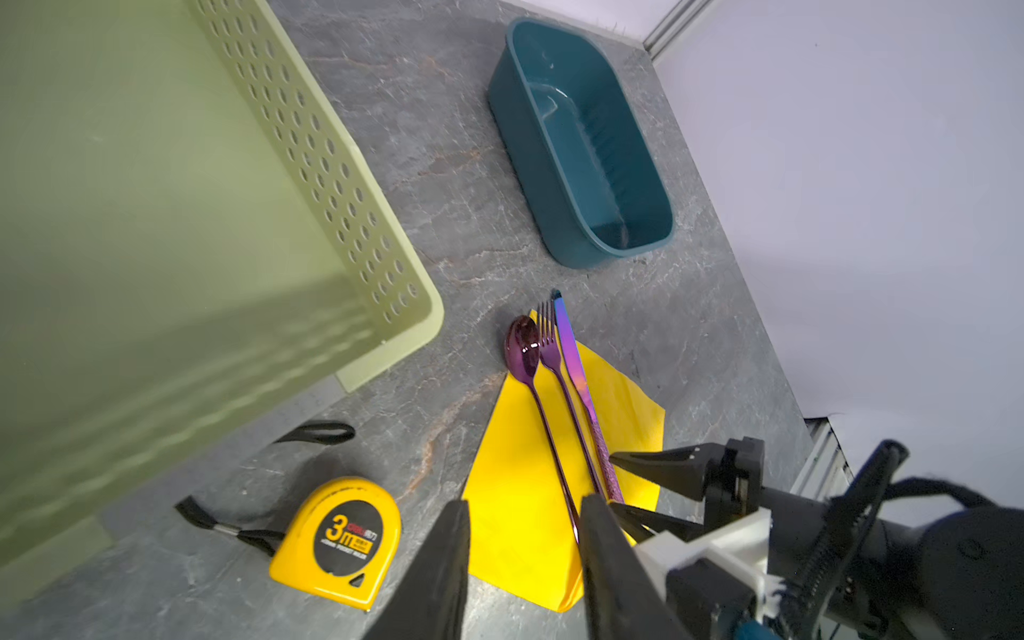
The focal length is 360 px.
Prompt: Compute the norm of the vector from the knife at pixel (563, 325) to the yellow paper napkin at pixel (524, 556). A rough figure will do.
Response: 7 inches

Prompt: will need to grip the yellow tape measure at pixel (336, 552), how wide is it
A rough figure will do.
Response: 2 inches

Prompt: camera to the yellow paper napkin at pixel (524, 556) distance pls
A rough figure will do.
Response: 11 inches

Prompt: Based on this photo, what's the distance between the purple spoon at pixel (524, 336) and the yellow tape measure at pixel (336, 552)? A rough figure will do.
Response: 7 inches

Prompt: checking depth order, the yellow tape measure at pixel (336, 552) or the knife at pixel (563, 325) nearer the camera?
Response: the yellow tape measure

